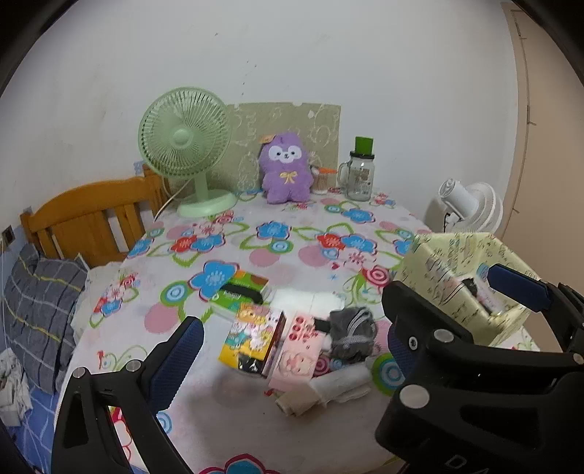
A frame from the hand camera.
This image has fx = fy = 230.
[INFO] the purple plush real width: 13 cm
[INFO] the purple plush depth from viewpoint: 57 cm
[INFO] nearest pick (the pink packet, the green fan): The pink packet
